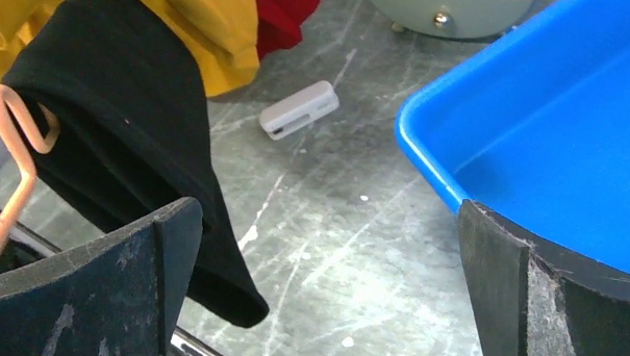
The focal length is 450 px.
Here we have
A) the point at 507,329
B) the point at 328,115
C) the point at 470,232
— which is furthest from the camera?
the point at 328,115

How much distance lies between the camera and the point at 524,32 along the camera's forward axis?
1.349ft

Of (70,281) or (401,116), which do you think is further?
(401,116)

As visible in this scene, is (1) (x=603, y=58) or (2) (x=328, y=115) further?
(2) (x=328, y=115)

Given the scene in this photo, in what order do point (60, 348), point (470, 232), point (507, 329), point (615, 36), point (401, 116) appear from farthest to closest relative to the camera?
point (615, 36)
point (401, 116)
point (470, 232)
point (507, 329)
point (60, 348)

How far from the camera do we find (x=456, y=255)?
0.467 m

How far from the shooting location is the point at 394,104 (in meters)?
0.581

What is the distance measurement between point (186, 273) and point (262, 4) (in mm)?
421

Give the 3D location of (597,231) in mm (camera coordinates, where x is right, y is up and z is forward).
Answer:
(276, -53, 425)

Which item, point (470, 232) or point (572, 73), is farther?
point (572, 73)

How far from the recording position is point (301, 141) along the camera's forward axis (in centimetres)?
60.3

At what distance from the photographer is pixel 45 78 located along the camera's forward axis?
18.2 cm

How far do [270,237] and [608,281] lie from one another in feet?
1.611

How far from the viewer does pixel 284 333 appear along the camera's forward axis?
0.494 metres

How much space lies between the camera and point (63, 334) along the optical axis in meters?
0.082

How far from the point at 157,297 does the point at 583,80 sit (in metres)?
0.529

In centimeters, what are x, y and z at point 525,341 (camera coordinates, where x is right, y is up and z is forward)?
(4.4, -3.4, 9.2)

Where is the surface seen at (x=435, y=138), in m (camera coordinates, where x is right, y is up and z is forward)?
(0.123, 0.040, 0.451)

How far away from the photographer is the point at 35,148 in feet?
0.591

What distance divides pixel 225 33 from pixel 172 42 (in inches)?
5.39

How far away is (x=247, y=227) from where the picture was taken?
0.571m

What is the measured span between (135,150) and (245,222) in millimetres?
380

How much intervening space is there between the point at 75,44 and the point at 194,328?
390mm
